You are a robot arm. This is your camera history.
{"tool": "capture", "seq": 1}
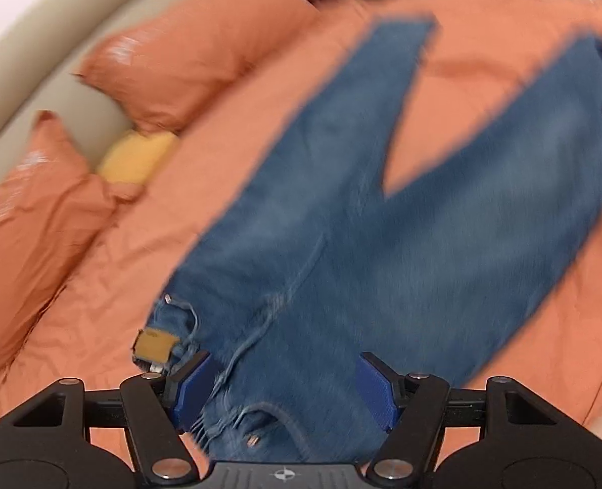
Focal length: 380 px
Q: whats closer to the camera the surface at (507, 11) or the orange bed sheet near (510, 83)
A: Depth-wise, of the surface at (507, 11) and the orange bed sheet near (510, 83), the nearer is the orange bed sheet near (510, 83).
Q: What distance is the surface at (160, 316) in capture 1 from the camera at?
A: From where the picture was taken, the surface at (160, 316) in capture 1 is about 49.6 cm away.
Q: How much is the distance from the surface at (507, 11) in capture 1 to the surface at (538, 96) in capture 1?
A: A string stretched from the surface at (507, 11) in capture 1 to the surface at (538, 96) in capture 1 would measure 36.0 cm.
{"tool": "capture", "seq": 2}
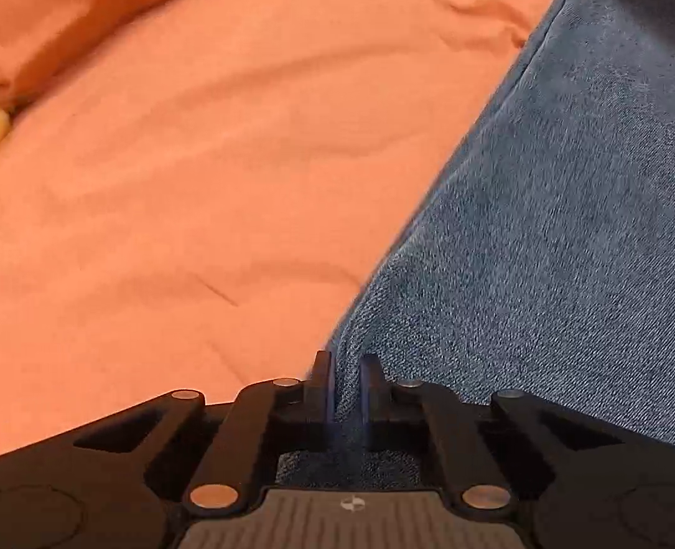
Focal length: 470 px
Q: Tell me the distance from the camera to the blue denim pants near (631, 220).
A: The blue denim pants near (631, 220) lie at roughly 14.7 cm from the camera.
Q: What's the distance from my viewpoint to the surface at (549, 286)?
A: The surface at (549, 286) is at a depth of 14.7 cm.
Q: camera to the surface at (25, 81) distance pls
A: Seen from the camera, the surface at (25, 81) lies at a depth of 39.2 cm.
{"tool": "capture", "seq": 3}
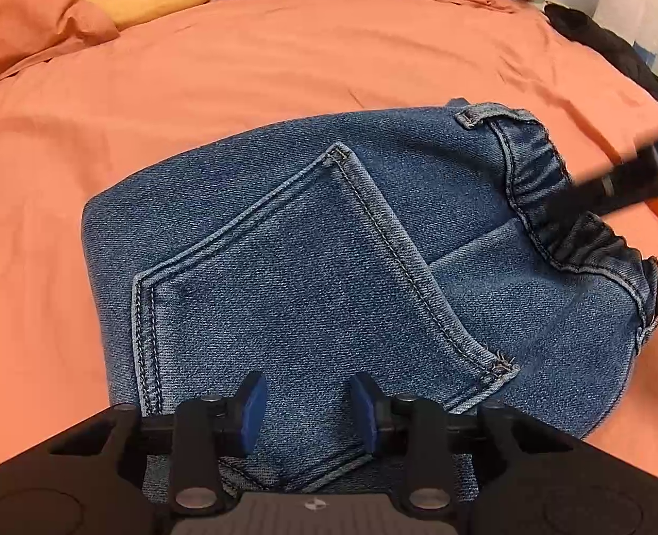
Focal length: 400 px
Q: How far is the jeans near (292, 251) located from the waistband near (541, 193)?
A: The vector from the jeans near (292, 251) to the waistband near (541, 193) has a length of 12.4 cm.
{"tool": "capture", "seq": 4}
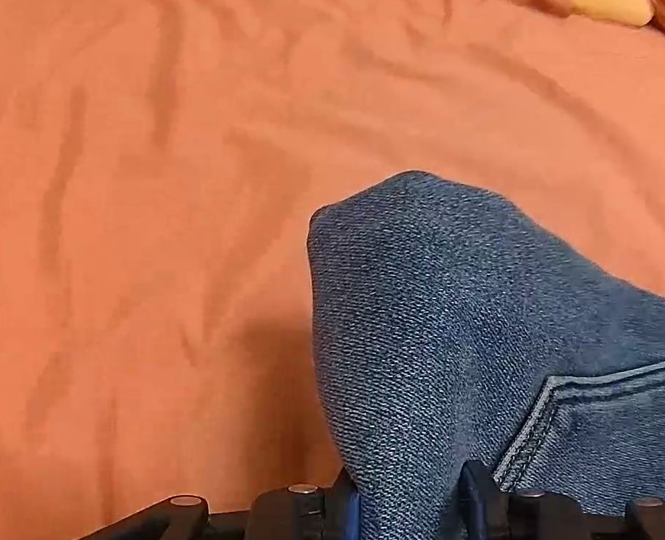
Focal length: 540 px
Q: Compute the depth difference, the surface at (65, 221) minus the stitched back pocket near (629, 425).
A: With the stitched back pocket near (629, 425) set to zero depth, the surface at (65, 221) sits at 13.8 cm.
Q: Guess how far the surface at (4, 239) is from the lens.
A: The z-distance from the camera to the surface at (4, 239) is 27.6 cm.
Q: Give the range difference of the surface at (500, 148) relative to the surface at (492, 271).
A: The distance from the camera to the surface at (500, 148) minus the distance to the surface at (492, 271) comes out to 23.2 cm.
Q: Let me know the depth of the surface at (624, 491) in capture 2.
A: The surface at (624, 491) in capture 2 is at a depth of 5.6 cm.
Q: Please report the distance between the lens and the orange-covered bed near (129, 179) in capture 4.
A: The orange-covered bed near (129, 179) in capture 4 lies at roughly 32.0 cm from the camera.
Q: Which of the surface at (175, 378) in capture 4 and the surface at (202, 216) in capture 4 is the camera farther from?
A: Checking the surface at (175, 378) in capture 4 against the surface at (202, 216) in capture 4, the farther from the camera turns out to be the surface at (202, 216) in capture 4.
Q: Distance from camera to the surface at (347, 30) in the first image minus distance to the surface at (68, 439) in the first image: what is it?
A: Along the viewing axis, the surface at (347, 30) in the first image lies beyond the surface at (68, 439) in the first image by 79.2 cm.
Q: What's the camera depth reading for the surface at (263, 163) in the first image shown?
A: Along the camera's viewing axis, the surface at (263, 163) in the first image shown is 62.0 cm out.
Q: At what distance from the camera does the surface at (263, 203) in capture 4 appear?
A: From the look of it, the surface at (263, 203) in capture 4 is 32.2 cm from the camera.
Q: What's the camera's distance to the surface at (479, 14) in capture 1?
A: The surface at (479, 14) in capture 1 has a depth from the camera of 62.9 cm.
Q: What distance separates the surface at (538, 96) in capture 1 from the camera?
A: From where the picture was taken, the surface at (538, 96) in capture 1 is about 40.9 cm away.
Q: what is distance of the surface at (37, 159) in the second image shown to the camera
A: The surface at (37, 159) in the second image shown appears at a camera distance of 33.6 cm.
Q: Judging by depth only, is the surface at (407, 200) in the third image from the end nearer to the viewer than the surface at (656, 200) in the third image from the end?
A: No.
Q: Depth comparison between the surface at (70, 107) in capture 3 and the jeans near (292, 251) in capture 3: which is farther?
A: Comparing the jeans near (292, 251) in capture 3 and the surface at (70, 107) in capture 3, the more distant object is the surface at (70, 107) in capture 3.
